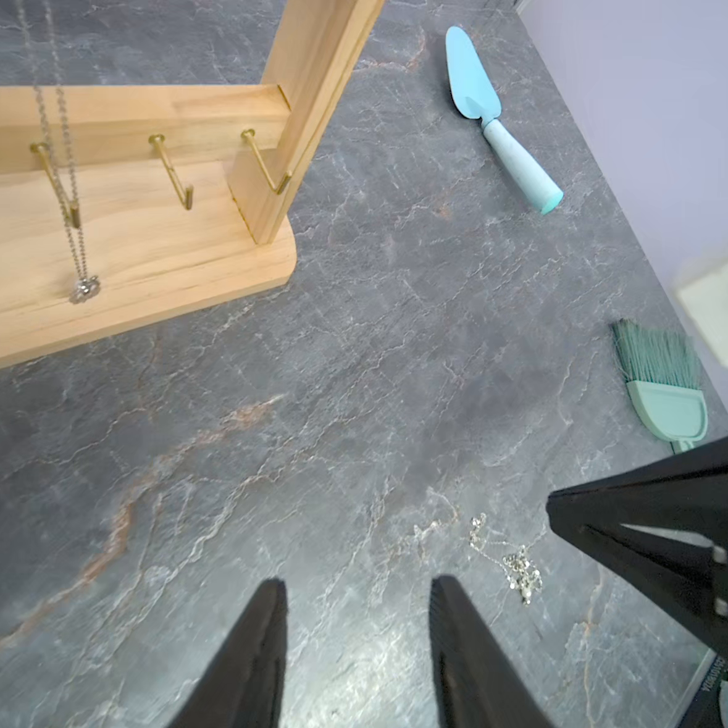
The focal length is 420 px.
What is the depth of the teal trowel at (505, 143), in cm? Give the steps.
Actual size ≈ 18.9 cm
Endpoints: (445, 43), (547, 212)
Size in the image = sqrt((547 - 445)^2 + (212 - 43)^2) = 197 px
Depth = focal length * actual size / size in the image = 420 * 18.9 / 197 = 40.3 cm
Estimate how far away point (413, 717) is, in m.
0.221
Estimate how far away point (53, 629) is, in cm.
17.0
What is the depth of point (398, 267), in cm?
31.9
